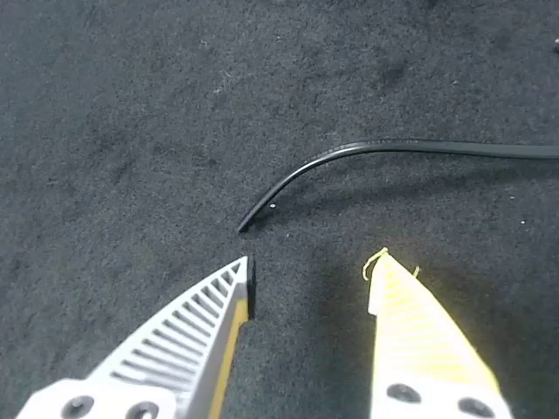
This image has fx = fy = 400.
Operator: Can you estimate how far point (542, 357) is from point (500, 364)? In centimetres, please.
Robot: 1.4 cm
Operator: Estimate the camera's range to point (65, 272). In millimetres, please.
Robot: 174 mm
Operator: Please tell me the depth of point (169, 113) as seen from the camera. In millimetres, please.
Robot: 185 mm
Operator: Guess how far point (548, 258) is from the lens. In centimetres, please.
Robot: 13.6 cm
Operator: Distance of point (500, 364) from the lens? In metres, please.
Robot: 0.131 m
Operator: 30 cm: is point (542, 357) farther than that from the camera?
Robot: No
